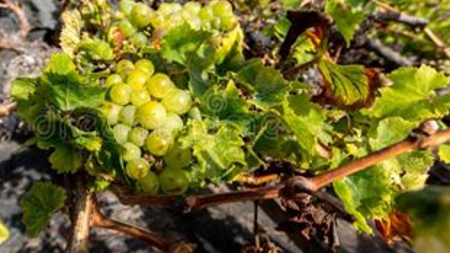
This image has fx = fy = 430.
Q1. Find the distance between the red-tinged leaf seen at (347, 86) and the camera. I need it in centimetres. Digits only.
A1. 48.3

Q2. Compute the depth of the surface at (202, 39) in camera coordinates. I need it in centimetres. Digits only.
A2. 49.0

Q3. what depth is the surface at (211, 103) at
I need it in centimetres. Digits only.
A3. 49.2

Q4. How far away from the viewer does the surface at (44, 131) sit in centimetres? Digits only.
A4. 50.7

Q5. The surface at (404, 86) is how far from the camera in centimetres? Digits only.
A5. 53.0

